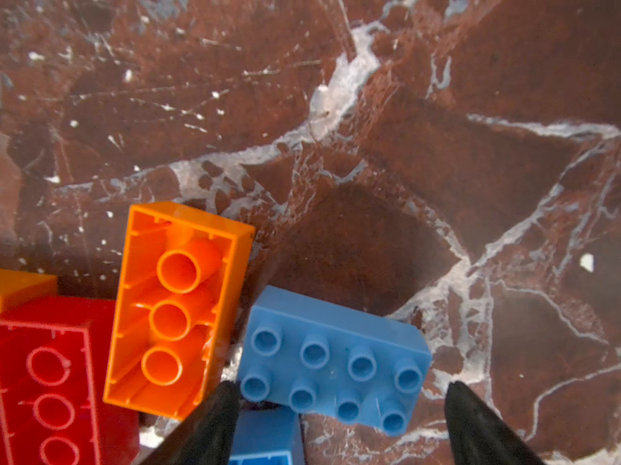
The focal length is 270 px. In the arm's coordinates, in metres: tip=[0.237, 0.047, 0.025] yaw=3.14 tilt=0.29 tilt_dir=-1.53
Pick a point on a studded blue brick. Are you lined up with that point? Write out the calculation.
Studded blue brick: pixel (334, 358)
Spot straight below the gripper: (334, 393)
Offset right in the picture ≈ 0.000 m
Offset up in the picture ≈ 0.013 m
Picture right, in the arm's axes = (cos(yaw), sin(yaw)) = (cos(3.14), sin(3.14)) = (-1.000, 0.002)
Picture up, in the arm's axes = (-sin(yaw), cos(yaw)) = (-0.002, -1.000)
Move = offset right * picture right + offset up * picture up = 0.000 * (-1.000, 0.002) + 0.013 * (-0.002, -1.000) = (0.000, -0.013) m
Target = tip + move = (0.237, 0.047) + (0.000, -0.013) = (0.237, 0.034) m
Distance to move = sqrt(0.000^2 + (-0.013)^2) = 0.013 m
Lined up (within 0.02 m)? 0.013 < 0.02, so yes
